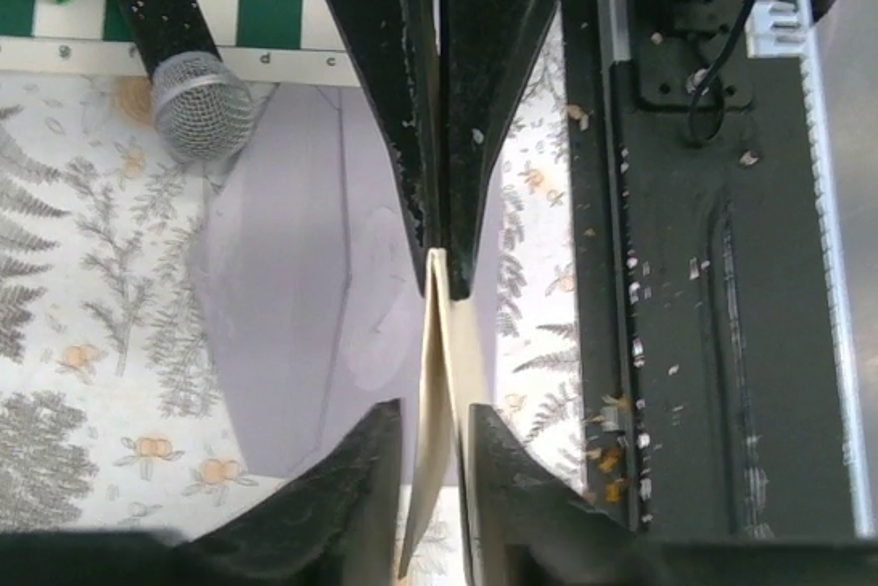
Q1. Forward distance along the gripper's pointing direction, fingertips to the microphone near 195,100? In cm, please. Tell me briefly.
A1. 22.2 centimetres ahead.

Q2. Please say if the microphone near 195,100 is on the left or right of the tool. Tell me briefly.
A2. Left, I think.

